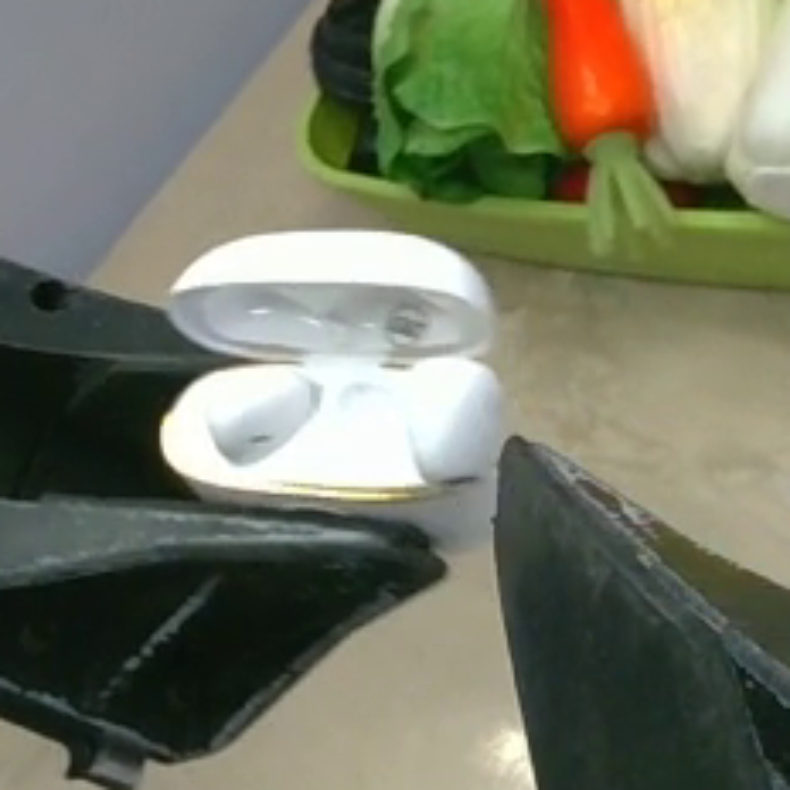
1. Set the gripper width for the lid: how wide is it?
~0.019m.
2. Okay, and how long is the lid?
~0.050m.
